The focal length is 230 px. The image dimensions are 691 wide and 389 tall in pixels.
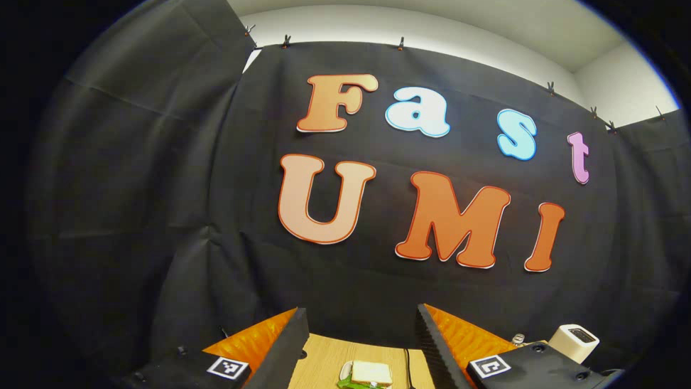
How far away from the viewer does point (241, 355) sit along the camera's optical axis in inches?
2.79

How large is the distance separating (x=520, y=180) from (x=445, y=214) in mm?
321

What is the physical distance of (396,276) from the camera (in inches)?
25.52

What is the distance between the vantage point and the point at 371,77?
0.732 meters

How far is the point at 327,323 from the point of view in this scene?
0.668 meters

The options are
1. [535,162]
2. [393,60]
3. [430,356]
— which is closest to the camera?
[430,356]

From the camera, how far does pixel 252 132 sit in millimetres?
767

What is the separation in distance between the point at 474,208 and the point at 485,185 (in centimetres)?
9.6

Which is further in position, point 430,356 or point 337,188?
point 337,188

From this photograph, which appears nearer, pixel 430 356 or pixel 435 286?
pixel 430 356

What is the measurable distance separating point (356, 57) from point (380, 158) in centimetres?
50.0

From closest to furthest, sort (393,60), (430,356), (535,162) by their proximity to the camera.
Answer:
(430,356) < (535,162) < (393,60)

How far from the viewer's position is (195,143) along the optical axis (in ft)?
2.072

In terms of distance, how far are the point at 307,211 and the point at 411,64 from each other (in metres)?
0.733

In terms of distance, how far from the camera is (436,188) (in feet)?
2.140

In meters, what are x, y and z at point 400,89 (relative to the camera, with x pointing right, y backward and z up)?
(0.186, -0.709, 0.422)

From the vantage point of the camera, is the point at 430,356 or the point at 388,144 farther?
the point at 388,144

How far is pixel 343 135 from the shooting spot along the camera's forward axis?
72.2cm

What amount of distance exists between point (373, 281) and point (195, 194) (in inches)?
26.35

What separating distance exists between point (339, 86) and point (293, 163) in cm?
36.1

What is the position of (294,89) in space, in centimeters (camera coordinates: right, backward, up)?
(-20.0, -77.4, 46.0)

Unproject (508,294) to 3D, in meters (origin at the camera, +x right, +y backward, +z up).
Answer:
(0.577, -0.574, -0.395)

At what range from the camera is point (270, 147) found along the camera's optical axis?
765mm
